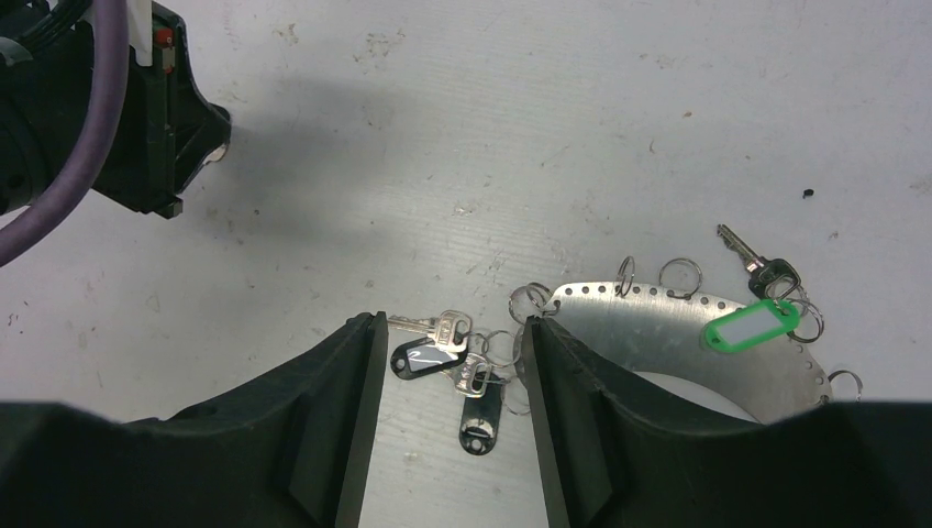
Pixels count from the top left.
If the camera image is displayed rotated a half-turn, which side, left or right, would the silver key at (437, 327) be on relative to the tiny metal key at (768, 270)?
Right.
If the tiny metal key at (768, 270) and the silver key at (437, 327) traded places, would the silver key at (437, 327) end up to the left or right of the tiny metal key at (768, 270)?
Right.
On which side should I place a label so it sits over the green tag at (749, 327), left or right?
Right.
